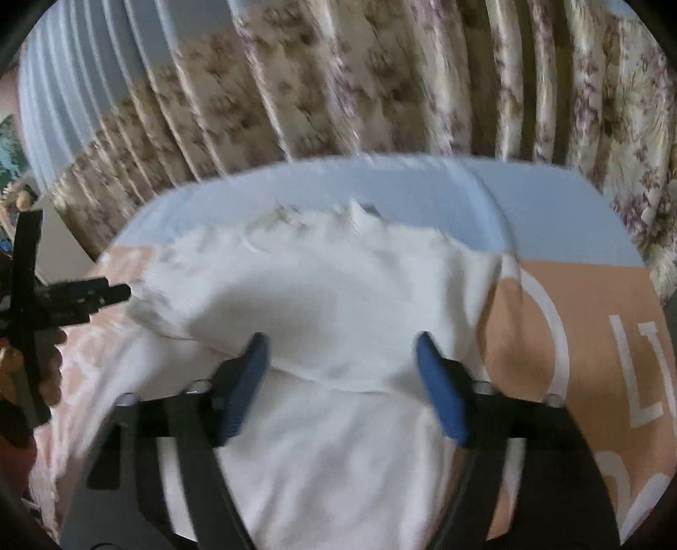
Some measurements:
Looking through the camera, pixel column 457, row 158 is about 352mm away.
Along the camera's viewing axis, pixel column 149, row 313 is 255mm out.
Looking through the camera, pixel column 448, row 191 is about 301mm away.
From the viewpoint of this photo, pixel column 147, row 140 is 726mm away.
